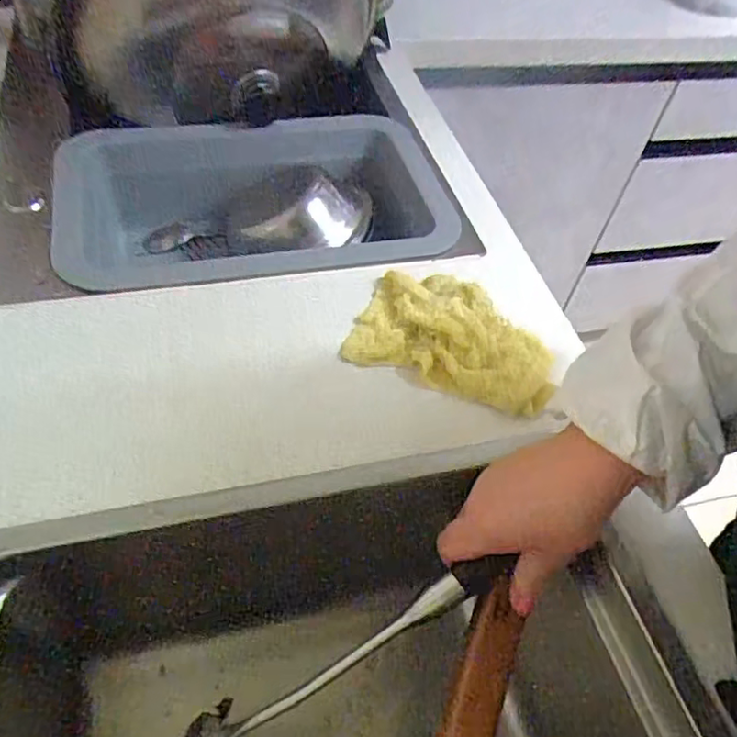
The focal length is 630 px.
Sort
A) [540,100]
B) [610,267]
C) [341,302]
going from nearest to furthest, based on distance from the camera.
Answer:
1. [341,302]
2. [540,100]
3. [610,267]

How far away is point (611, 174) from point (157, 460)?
104.0 cm

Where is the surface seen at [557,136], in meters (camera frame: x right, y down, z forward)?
(0.318, -0.391, 1.071)

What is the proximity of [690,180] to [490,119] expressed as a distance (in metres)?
0.508

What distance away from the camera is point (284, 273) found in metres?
0.544

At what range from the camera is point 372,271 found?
0.563 metres

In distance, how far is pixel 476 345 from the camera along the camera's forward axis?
0.489 metres

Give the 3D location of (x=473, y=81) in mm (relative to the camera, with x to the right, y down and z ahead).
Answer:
(151, -417, 920)

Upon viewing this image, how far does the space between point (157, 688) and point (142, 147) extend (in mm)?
530

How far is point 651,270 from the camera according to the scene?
1.406m

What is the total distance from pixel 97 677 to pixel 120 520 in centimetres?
18.1

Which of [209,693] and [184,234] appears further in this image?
[184,234]

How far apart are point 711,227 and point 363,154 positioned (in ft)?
3.230

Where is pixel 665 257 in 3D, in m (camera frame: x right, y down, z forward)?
(0.653, -0.244, 1.400)

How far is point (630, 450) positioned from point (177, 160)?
56.2 centimetres

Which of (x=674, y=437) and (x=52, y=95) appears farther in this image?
(x=52, y=95)

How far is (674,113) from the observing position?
1.093m

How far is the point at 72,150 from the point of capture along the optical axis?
2.068 ft

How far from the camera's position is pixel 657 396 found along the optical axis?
1.082ft

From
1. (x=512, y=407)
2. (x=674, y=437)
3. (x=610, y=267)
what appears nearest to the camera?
(x=674, y=437)

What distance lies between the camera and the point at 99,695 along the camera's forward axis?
47.5 centimetres

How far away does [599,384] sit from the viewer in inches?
14.68

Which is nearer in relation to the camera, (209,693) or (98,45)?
(209,693)
